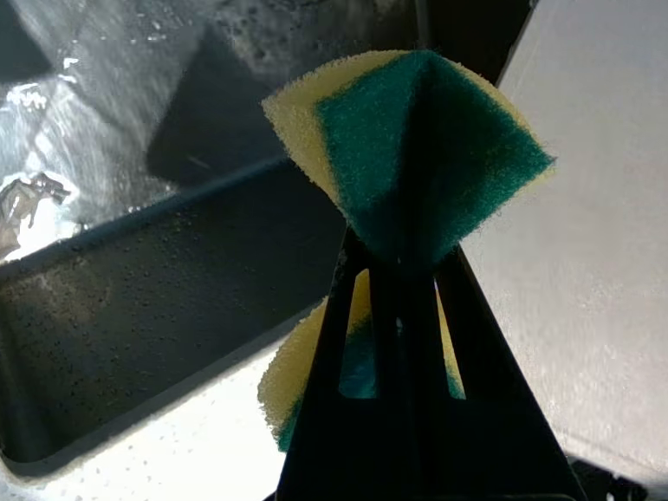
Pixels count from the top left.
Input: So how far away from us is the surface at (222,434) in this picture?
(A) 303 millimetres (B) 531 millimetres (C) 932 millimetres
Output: (A)
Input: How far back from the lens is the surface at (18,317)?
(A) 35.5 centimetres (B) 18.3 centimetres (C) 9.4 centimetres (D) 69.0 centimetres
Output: (A)
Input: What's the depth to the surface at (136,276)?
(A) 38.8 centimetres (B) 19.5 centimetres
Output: (A)
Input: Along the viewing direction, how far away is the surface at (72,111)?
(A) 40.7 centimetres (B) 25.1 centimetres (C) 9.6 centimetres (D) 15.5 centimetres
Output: (A)
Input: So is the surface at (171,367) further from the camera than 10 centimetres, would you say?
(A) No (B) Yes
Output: (B)
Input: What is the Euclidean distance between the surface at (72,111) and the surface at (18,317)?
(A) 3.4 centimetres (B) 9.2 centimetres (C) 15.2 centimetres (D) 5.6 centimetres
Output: (C)
